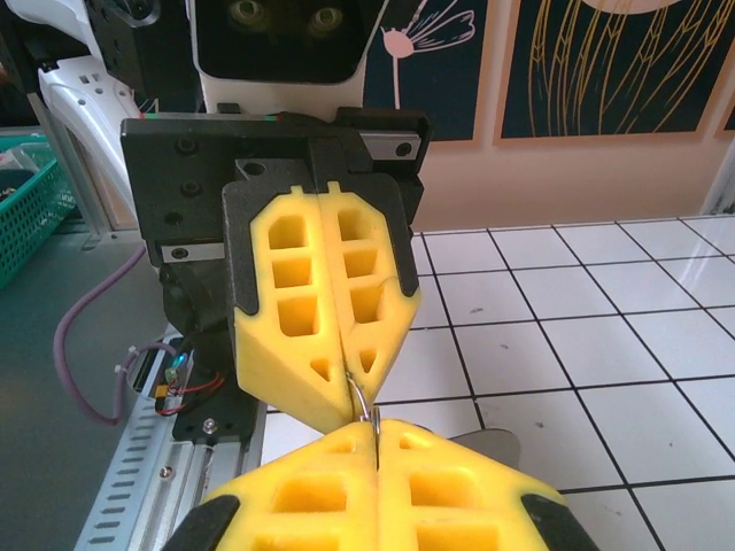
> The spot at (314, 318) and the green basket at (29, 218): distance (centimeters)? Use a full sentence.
The green basket at (29, 218) lies at a distance from the spot at (314, 318) of about 68.3 centimeters.
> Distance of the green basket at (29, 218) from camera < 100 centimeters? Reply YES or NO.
YES
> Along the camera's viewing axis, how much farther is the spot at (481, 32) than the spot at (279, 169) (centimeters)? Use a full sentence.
In this image, the spot at (481, 32) is behind the spot at (279, 169) by roughly 46.4 centimeters.
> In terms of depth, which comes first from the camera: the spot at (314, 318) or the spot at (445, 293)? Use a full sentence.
Of the spot at (314, 318) and the spot at (445, 293), the shallower in depth is the spot at (314, 318).
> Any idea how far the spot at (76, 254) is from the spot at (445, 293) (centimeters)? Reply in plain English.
Straight-line distance, the spot at (76, 254) to the spot at (445, 293): 52.9 centimeters.
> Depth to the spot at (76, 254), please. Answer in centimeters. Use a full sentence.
From the lens, the spot at (76, 254) is about 65.2 centimeters away.
